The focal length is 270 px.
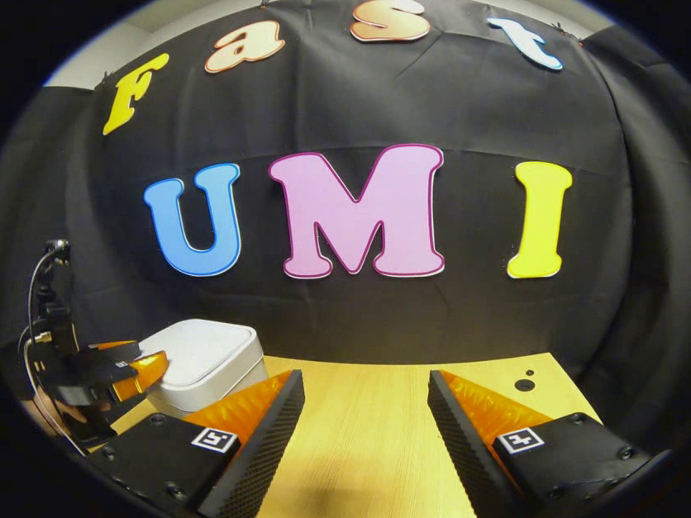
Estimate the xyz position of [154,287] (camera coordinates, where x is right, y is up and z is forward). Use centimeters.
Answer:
(-59.3, -9.1, 65.1)

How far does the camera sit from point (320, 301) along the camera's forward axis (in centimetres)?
63.4

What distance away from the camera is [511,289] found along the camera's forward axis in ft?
1.782

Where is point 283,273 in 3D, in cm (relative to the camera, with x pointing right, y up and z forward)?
(-14.7, -3.9, 61.4)

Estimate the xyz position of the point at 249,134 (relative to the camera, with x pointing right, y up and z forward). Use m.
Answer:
(-0.222, 0.324, 0.511)

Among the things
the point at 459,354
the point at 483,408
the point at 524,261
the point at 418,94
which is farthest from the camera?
the point at 459,354

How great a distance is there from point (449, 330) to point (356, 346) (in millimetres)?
255

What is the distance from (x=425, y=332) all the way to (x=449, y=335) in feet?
0.217

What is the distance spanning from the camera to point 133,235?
593 mm

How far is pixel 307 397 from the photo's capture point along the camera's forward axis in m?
0.571

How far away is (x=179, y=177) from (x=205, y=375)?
1.850 feet

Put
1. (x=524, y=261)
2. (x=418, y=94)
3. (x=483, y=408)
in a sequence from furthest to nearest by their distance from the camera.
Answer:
(x=524, y=261) > (x=418, y=94) > (x=483, y=408)

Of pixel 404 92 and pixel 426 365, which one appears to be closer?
pixel 404 92

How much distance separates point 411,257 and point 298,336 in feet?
1.323

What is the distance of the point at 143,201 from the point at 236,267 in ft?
1.194

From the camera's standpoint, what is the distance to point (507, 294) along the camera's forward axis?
0.549m

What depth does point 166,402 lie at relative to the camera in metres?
0.253

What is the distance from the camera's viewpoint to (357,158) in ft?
1.630

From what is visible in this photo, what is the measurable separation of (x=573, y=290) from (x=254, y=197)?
0.859 meters

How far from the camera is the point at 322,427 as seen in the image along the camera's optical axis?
461 mm

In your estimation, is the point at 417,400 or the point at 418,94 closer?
the point at 418,94

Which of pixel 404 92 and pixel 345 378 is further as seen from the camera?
pixel 345 378

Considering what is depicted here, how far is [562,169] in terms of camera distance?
16.58 inches
